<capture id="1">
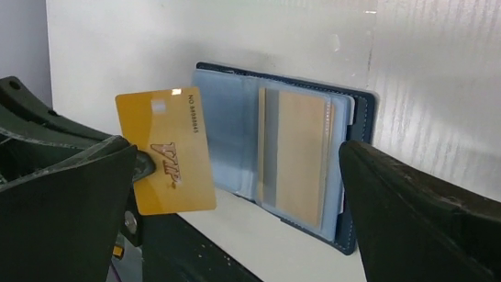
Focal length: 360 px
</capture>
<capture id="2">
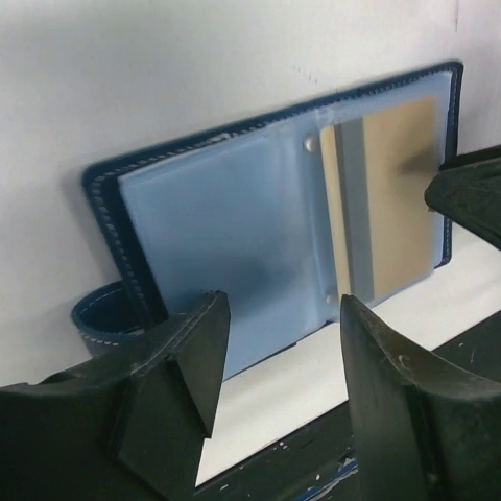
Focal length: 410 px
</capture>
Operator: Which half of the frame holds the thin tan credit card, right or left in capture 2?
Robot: right
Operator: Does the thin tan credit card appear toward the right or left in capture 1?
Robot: left
